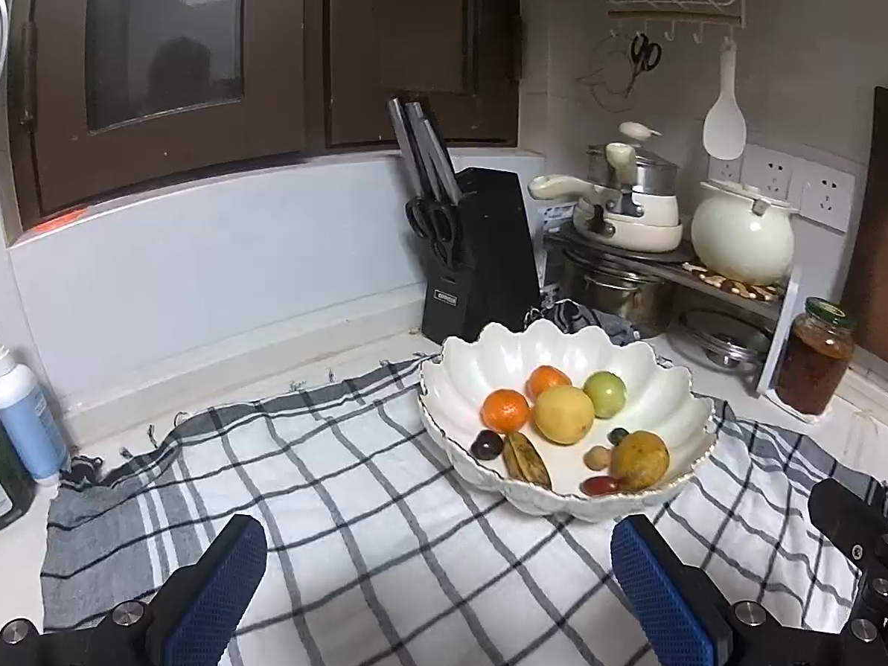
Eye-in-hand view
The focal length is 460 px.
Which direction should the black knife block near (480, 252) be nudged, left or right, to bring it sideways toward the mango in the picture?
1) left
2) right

2

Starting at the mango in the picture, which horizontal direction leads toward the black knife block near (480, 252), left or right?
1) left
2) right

1

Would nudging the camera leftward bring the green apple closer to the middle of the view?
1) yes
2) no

2

